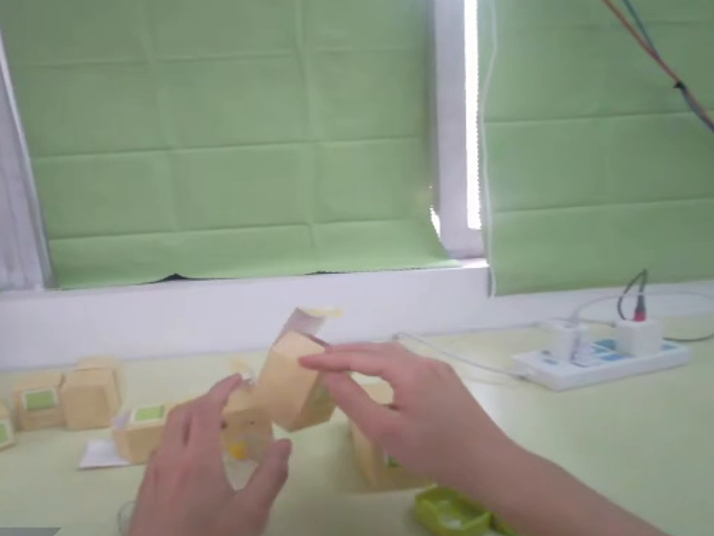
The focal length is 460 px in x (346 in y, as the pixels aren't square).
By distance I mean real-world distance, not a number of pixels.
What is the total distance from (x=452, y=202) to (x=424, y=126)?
0.18 metres

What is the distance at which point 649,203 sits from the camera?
2.793 feet

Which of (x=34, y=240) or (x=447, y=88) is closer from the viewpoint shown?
(x=34, y=240)

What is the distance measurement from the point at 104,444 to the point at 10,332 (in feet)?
1.32

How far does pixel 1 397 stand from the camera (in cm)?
47.8

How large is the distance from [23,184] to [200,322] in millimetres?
428

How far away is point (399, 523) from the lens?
0.39m

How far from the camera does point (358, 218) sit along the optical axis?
0.88 m

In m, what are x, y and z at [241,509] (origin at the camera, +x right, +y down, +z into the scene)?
(-0.068, 0.185, 0.273)

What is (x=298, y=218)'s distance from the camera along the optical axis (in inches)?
33.48

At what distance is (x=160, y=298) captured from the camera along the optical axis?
2.378 feet

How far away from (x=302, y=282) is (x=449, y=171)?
1.200 feet

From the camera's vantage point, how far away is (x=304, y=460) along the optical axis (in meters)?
0.47

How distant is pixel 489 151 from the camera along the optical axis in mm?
786

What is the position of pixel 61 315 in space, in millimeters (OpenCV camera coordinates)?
(-489, 108, 695)

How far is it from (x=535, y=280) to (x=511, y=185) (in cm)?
20.9

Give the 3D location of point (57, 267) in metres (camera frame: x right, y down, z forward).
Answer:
(-0.549, 0.001, 0.761)

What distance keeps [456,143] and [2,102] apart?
0.76m

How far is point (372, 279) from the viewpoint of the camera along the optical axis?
2.636 feet
